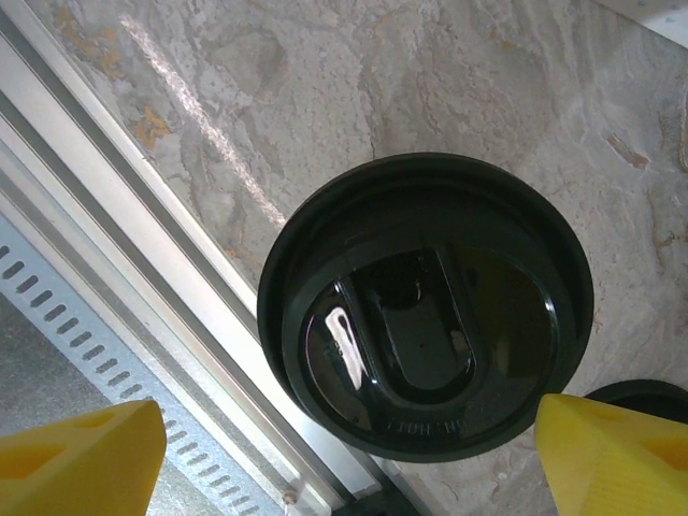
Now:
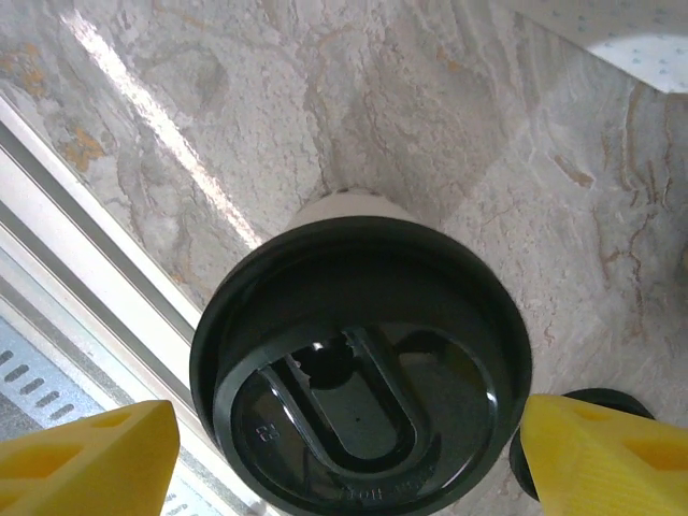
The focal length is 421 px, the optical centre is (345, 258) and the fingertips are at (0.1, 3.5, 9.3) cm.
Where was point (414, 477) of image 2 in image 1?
[464, 416]
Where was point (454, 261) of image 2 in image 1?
[522, 200]
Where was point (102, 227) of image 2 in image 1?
[164, 202]
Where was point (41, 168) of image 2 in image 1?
[111, 146]
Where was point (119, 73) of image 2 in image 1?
[187, 55]
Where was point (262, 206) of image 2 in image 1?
[315, 184]
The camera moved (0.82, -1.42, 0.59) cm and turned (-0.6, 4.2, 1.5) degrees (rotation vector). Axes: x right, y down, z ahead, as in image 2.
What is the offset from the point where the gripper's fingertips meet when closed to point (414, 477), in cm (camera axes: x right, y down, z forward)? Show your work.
In image 1: (464, 416)
Lens distortion: small
With the camera's turn undone = (464, 416) rotated by (0.6, -4.2, -1.5) degrees = (435, 406)
Shift in y = 406 - 477 = -71 px
Pixels from centre = 406 - 258 = 148 px
Depth = (focal length * move down - pixels from centre * move ahead) / shift = (421 * (-1.42) - 148 * 0.59) / (-71) = (-597.82 - 87.32) / (-71) = -685.14 / (-71) = 9.6 cm
Right of the camera = (x - centre x) * depth / focal length = (414 - 345) * 9.6 / 421 = 1.6 cm
Down from the camera = (y - centre y) * depth / focal length = (477 - 258) * 9.6 / 421 = 5.0 cm
Offset = (right, down, depth) - fingertips = (1.6, 5.0, 9.6) - (0.1, 3.5, 9.3) = (1.5, 1.5, 0.3) cm
If I closed now, would that point be between the fingertips? maybe
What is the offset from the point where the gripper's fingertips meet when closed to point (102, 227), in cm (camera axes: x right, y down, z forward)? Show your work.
In image 1: (164, 202)
Lens distortion: small
With the camera's turn undone = (164, 202) rotated by (0.6, -4.2, -1.5) degrees = (124, 201)
Shift in y = 201 - 227 = -26 px
Pixels from centre = 201 - 258 = -57 px
Depth = (focal length * move down - pixels from centre * move ahead) / shift = (421 * (-1.42) - (-57) * 0.59) / (-26) = (-597.82 - (-33.63)) / (-26) = -564.19 / (-26) = 21.7 cm
Right of the camera = (x - centre x) * depth / focal length = (102 - 345) * 21.7 / 421 = -12.5 cm
Down from the camera = (y - centre y) * depth / focal length = (227 - 258) * 21.7 / 421 = -1.6 cm
Offset = (right, down, depth) - fingertips = (-12.5, -1.6, 21.7) - (0.1, 3.5, 9.3) = (-12.6, -5.1, 12.4) cm
If I closed now, would that point be between the fingertips? no
